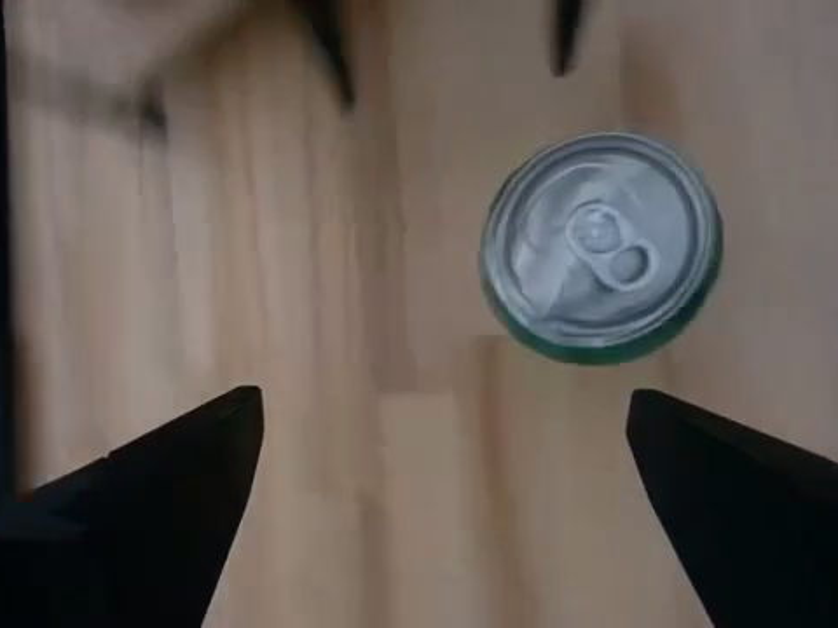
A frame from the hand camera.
**Question:** How wide is the silver can, so I know how far to open the claw?
1) 8.9 centimetres 2) 5.8 centimetres 3) 2.4 centimetres 4) 3.7 centimetres
**Answer:** 2

**Question:** Tell me the distance from the viewpoint to the silver can.
1) 28.0 centimetres 2) 13.7 centimetres
**Answer:** 2

